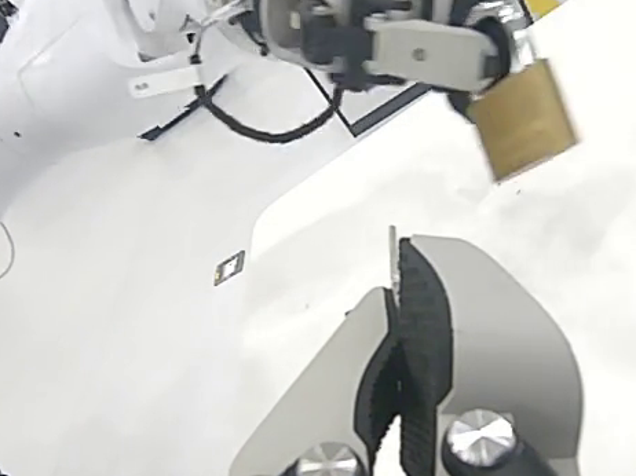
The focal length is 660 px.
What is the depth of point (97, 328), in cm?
279.2
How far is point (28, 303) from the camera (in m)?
3.469
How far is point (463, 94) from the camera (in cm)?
26.5
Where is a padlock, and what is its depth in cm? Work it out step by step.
Position in the image: (522, 120)
Edges: (479, 139), (562, 99)
Span in pixels = √((562 − 479)² + (139 − 99)²) = 92 px
Actual span ≈ 3.4 cm
Distance = focal length × actual span / span in pixels = 660 × 3.4 / 92 = 24.4 cm
